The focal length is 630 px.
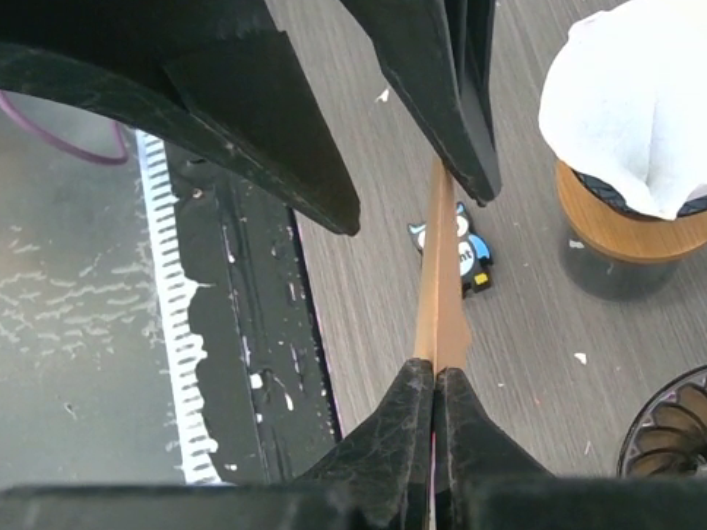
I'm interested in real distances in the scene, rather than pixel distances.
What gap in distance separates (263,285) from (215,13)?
396 millimetres

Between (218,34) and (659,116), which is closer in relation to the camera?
(218,34)

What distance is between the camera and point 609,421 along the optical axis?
0.428 metres

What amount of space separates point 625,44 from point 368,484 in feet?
0.875

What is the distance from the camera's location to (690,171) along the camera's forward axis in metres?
0.252

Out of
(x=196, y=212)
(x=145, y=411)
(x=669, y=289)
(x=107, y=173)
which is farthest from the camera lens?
(x=107, y=173)

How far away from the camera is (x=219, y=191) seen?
0.582 meters

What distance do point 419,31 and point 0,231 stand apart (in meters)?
0.619

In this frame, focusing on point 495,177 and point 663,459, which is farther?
point 663,459

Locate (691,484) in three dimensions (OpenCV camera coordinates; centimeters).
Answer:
(1.9, 1.2, 3.2)

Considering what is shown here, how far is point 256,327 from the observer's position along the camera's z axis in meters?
0.535

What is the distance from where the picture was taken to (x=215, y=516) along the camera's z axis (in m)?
0.034

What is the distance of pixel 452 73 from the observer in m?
0.134

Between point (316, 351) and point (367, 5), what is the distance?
41.5 centimetres

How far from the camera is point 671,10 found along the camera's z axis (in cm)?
27.0

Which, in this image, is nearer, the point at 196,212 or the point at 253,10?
the point at 253,10

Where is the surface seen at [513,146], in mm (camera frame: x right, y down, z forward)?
(132, -97, 511)

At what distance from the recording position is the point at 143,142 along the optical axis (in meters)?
0.623

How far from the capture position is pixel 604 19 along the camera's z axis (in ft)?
0.901

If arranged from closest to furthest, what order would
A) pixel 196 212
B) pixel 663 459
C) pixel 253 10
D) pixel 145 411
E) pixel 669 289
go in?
pixel 253 10
pixel 663 459
pixel 669 289
pixel 145 411
pixel 196 212

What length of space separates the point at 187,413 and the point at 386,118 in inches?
11.68

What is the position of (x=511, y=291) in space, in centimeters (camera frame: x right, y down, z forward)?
(12.3, 2.0, 47.8)
